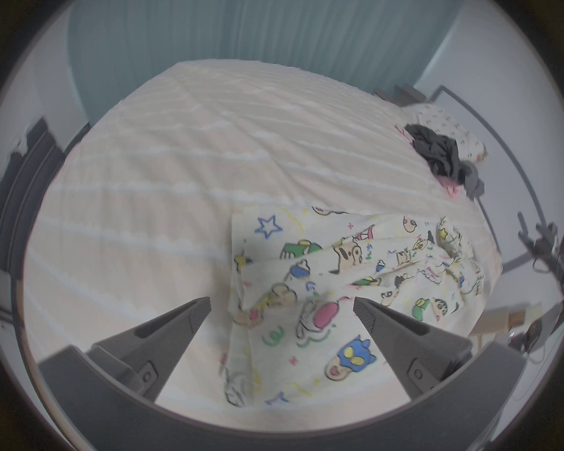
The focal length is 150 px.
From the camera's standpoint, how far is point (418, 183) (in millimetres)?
327

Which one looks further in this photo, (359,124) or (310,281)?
(359,124)

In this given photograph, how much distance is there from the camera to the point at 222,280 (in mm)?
143

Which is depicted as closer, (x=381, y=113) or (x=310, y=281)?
(x=310, y=281)

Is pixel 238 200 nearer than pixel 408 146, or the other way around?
pixel 238 200

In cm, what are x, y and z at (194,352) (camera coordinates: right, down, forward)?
(-8.2, 12.1, 10.6)

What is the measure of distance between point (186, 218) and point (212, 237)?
4.1 centimetres

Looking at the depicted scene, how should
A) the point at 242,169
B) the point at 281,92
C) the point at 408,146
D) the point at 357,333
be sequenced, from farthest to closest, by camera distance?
the point at 408,146 > the point at 281,92 > the point at 242,169 > the point at 357,333

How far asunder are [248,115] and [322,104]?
0.928ft

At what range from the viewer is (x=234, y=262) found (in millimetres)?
146

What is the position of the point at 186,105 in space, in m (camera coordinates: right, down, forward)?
(-0.228, -0.288, 0.270)

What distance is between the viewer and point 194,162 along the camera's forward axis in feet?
0.659

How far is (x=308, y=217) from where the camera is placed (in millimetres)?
169

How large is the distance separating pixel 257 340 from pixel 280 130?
1.103 ft

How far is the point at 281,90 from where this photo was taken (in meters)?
0.395

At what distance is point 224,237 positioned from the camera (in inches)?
6.42

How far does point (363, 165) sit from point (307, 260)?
0.268 m

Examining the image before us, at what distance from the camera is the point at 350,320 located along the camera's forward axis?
13.4 centimetres

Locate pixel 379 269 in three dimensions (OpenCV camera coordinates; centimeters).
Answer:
(12.2, 5.5, 16.7)

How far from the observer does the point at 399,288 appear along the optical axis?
0.158m

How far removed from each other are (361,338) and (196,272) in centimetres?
18.9

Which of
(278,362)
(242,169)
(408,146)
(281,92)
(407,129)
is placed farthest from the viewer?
(407,129)
